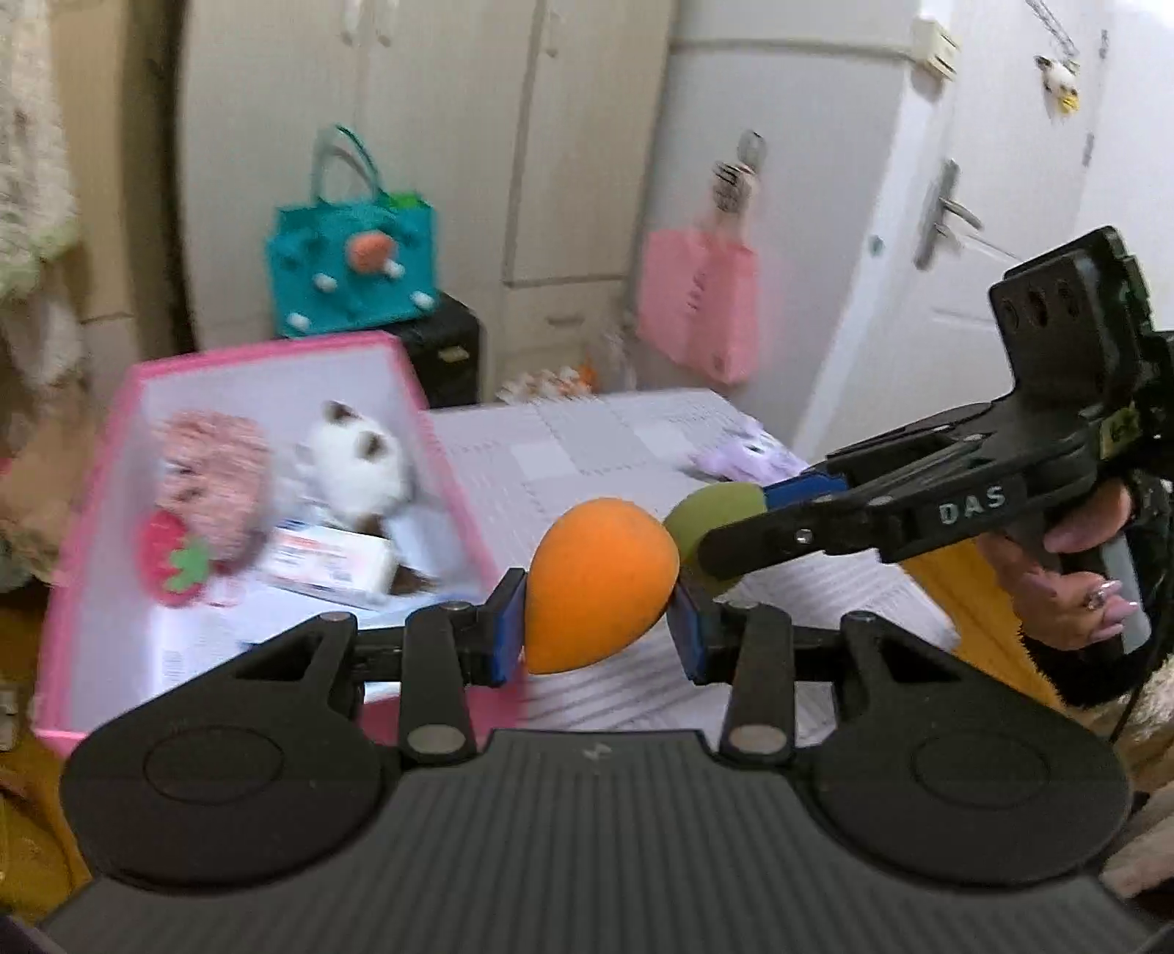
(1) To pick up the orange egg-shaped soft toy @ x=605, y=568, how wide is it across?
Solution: approx. 36 mm
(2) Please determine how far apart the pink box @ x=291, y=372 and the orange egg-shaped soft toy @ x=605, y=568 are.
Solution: approx. 314 mm
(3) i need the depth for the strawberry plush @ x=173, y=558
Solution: approx. 251 mm
